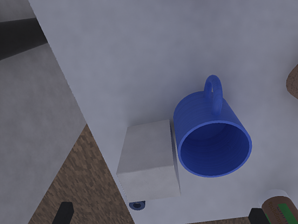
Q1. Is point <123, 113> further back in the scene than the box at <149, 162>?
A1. Yep

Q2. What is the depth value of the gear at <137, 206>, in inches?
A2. 15.8 in

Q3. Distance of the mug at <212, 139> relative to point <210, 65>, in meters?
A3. 0.114 m

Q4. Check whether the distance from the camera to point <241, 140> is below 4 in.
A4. Nope

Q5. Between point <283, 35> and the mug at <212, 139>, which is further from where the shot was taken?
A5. The mug at <212, 139>

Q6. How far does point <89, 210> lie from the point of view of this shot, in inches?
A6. 67.4 in

